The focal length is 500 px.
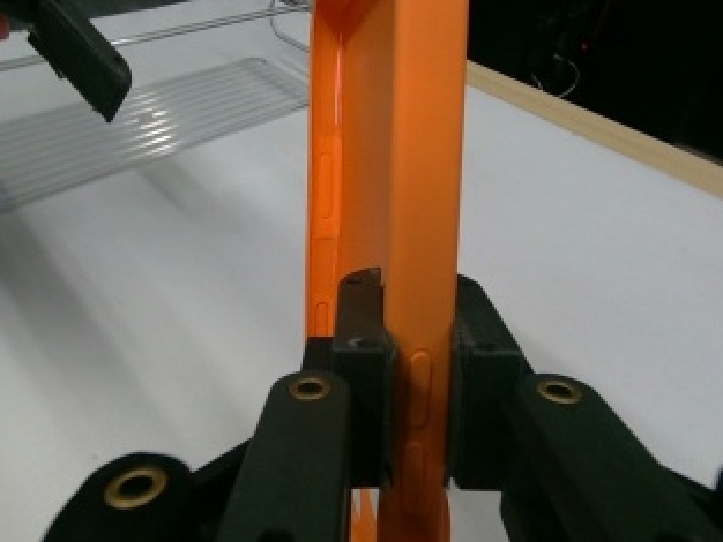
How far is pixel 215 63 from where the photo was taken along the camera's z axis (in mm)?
412

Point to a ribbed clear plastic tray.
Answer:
(98,123)

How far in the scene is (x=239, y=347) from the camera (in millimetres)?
216

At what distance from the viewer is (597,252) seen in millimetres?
277

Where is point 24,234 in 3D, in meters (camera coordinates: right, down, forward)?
(-0.176, -0.019, 0.257)

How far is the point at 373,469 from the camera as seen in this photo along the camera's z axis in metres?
0.07

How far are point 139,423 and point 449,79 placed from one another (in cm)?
17.6

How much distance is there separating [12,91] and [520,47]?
132.9 cm

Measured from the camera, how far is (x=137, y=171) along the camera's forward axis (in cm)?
30.1

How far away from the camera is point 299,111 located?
0.37 meters

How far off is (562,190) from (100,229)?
27.3 cm

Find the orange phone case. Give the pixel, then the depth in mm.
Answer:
(391, 169), 70 mm

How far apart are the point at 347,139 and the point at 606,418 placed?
8.4 cm

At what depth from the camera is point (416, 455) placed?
0.249ft

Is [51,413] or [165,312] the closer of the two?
[51,413]

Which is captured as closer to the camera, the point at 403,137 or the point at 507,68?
the point at 403,137

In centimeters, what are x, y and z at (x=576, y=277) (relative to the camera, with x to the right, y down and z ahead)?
(11.1, 0.4, 26.1)

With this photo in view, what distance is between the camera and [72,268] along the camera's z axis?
24.2 centimetres

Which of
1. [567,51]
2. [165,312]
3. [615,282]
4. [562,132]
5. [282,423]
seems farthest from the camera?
[567,51]
